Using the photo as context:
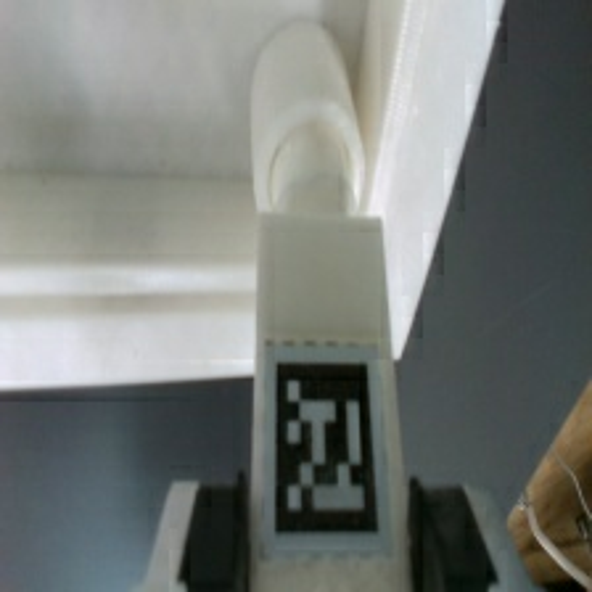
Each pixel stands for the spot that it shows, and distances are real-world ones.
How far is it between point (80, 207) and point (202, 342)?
0.145ft

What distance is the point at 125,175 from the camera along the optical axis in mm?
140

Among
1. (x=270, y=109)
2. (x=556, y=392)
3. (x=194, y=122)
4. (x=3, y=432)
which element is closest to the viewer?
(x=270, y=109)

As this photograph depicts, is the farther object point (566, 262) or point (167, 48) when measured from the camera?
point (566, 262)

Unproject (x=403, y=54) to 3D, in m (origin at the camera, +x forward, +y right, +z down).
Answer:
(0.109, 0.027, -0.035)

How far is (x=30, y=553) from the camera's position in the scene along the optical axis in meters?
0.24

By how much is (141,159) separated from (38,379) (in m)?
0.05

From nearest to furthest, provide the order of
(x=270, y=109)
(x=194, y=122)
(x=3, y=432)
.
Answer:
(x=270, y=109) → (x=194, y=122) → (x=3, y=432)

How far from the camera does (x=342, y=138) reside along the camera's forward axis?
101mm

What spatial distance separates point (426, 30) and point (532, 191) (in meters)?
0.10

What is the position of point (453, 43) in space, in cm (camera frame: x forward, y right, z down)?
(11.0, 4.0, -3.7)

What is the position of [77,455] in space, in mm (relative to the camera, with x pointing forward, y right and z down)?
(209, -111, 46)

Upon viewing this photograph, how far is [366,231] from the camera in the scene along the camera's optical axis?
8.4 cm

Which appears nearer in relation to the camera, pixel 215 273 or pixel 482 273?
pixel 215 273

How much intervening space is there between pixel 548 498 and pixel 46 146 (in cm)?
217.9

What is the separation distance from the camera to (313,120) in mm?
101

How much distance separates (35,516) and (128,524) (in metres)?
0.05

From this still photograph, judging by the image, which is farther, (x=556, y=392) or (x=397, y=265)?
(x=556, y=392)

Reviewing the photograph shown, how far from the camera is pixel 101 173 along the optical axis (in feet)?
0.46

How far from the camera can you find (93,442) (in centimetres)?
20.6

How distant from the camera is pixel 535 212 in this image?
182 millimetres

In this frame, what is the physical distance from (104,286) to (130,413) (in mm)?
86

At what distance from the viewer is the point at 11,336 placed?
0.13 metres
